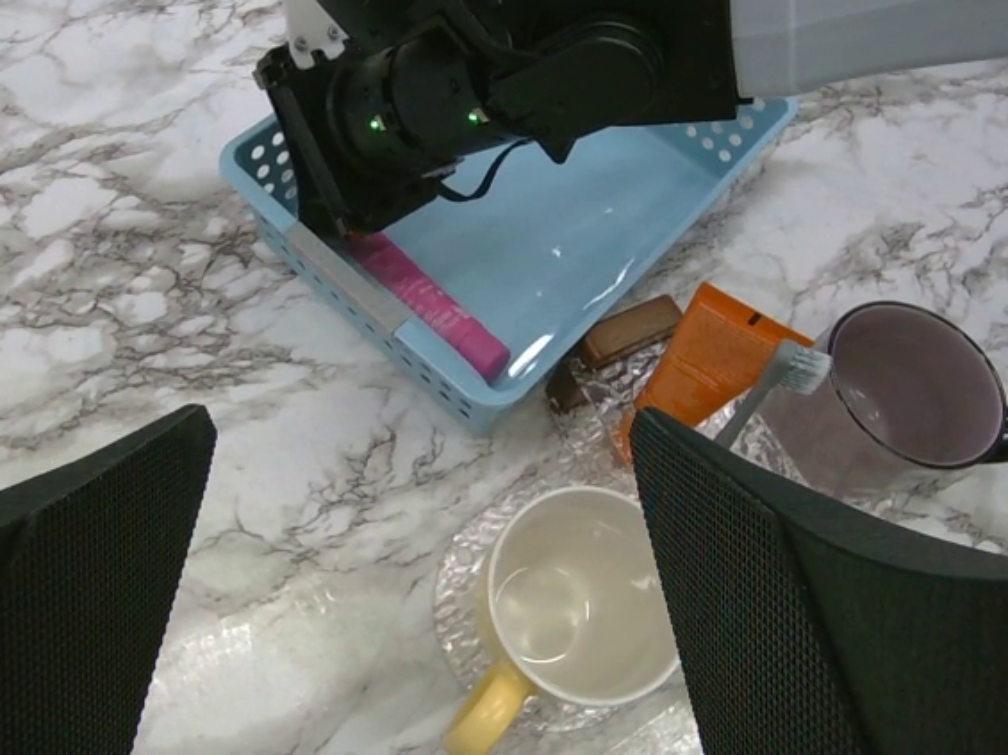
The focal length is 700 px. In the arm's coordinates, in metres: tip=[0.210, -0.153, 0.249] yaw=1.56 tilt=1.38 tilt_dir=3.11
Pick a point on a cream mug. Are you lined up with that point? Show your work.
Cream mug: pixel (571, 622)
Spot straight below the gripper: (397, 596)
Gap right in the picture ≈ 0.089 m
Gap up in the picture ≈ -0.013 m
Picture right, in the arm's axes = (cos(yaw), sin(yaw)) = (cos(1.56), sin(1.56)) = (0.011, 1.000)
Picture up, in the arm's axes = (-sin(yaw), cos(yaw)) = (-1.000, 0.011)
Move = gap right × picture right + gap up × picture up = 0.089 × (0.011, 1.000) + (-0.013) × (-1.000, 0.011) = (0.014, 0.089) m
Goal = tip + move = (0.210, -0.153) + (0.014, 0.089) = (0.224, -0.064) m
Distance to move = √(0.014² + 0.089²) = 0.090 m
Lined up (within 0.02 m)? 0.090 ≥ 0.02, so no
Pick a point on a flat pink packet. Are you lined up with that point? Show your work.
Flat pink packet: pixel (434, 306)
Spot straight below the gripper: (397, 596)
Gap right in the picture ≈ 0.016 m
Gap up in the picture ≈ 0.155 m
Picture right, in the arm's axes = (cos(yaw), sin(yaw)) = (cos(1.56), sin(1.56)) = (0.011, 1.000)
Picture up, in the arm's axes = (-sin(yaw), cos(yaw)) = (-1.000, 0.011)
Move = gap right × picture right + gap up × picture up = 0.016 × (0.011, 1.000) + 0.155 × (-1.000, 0.011) = (-0.155, 0.018) m
Goal = tip + move = (0.210, -0.153) + (-0.155, 0.018) = (0.055, -0.135) m
Distance to move = √((-0.155)² + 0.018²) = 0.156 m
Lined up (within 0.02 m)? 0.156 ≥ 0.02, so no
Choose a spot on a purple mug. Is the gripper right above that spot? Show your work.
Purple mug: pixel (901, 407)
Spot straight below the gripper: (397, 596)
Gap right in the picture ≈ 0.285 m
Gap up in the picture ≈ 0.098 m
Picture right, in the arm's axes = (cos(yaw), sin(yaw)) = (cos(1.56), sin(1.56)) = (0.011, 1.000)
Picture up, in the arm's axes = (-sin(yaw), cos(yaw)) = (-1.000, 0.011)
Move = gap right × picture right + gap up × picture up = 0.285 × (0.011, 1.000) + 0.098 × (-1.000, 0.011) = (-0.095, 0.286) m
Goal = tip + move = (0.210, -0.153) + (-0.095, 0.286) = (0.115, 0.133) m
Distance to move = √((-0.095)² + 0.286²) = 0.301 m
Lined up (within 0.02 m)? 0.301 ≥ 0.02, so no
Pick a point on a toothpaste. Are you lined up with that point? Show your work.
Toothpaste: pixel (714, 366)
Spot straight below the gripper: (397, 596)
Gap right in the picture ≈ 0.126 m
Gap up in the picture ≈ 0.071 m
Picture right, in the arm's axes = (cos(yaw), sin(yaw)) = (cos(1.56), sin(1.56)) = (0.011, 1.000)
Picture up, in the arm's axes = (-sin(yaw), cos(yaw)) = (-1.000, 0.011)
Move = gap right × picture right + gap up × picture up = 0.126 × (0.011, 1.000) + 0.071 × (-1.000, 0.011) = (-0.070, 0.127) m
Goal = tip + move = (0.210, -0.153) + (-0.070, 0.127) = (0.140, -0.026) m
Distance to move = √((-0.070)² + 0.127²) = 0.145 m
Lined up (within 0.02 m)? 0.145 ≥ 0.02, so no
